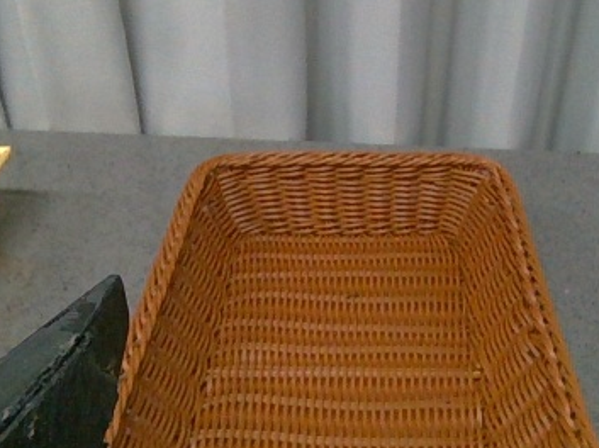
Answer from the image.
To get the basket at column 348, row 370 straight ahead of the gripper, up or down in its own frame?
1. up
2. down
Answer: 2
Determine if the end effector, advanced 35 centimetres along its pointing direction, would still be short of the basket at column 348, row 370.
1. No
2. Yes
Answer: 1
